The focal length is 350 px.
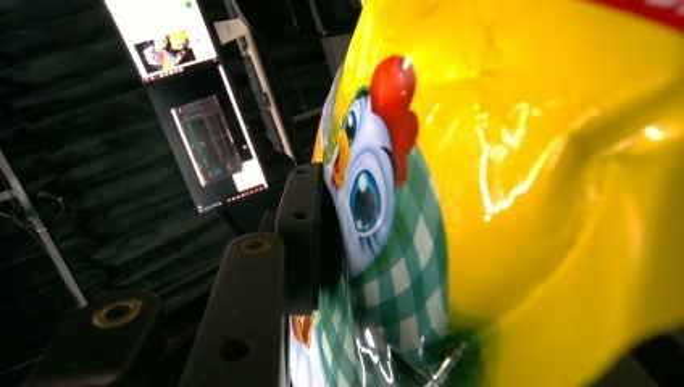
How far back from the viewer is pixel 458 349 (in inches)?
2.40

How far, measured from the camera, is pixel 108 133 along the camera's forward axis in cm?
213.6

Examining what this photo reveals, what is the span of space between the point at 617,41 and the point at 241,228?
2.002 m

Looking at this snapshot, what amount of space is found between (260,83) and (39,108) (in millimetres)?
1536

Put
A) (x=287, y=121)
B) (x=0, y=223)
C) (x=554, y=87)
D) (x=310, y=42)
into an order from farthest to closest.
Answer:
(x=0, y=223), (x=310, y=42), (x=287, y=121), (x=554, y=87)

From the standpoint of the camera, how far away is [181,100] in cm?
170.4

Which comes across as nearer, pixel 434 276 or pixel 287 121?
pixel 434 276

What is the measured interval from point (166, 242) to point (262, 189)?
0.956m

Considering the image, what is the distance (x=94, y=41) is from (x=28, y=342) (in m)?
1.982

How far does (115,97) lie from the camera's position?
2.100 m

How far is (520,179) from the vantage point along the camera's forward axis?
0.050 metres

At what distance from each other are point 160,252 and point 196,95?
1.194 meters

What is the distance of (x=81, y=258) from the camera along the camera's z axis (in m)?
2.254

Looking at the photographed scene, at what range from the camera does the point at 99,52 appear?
6.696ft

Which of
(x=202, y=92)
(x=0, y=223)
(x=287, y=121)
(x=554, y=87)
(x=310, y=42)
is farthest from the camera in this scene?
(x=0, y=223)

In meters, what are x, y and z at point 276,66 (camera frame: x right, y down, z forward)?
(-0.364, -0.711, 1.955)

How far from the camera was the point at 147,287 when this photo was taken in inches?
93.70

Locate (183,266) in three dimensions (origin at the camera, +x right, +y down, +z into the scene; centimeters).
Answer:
(-108.9, 50.0, 239.5)

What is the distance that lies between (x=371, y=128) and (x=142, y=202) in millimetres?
2535

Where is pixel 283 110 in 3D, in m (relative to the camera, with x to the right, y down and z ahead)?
(-0.214, -0.305, 1.278)

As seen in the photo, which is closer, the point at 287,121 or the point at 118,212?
the point at 287,121

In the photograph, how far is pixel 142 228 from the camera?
7.525ft
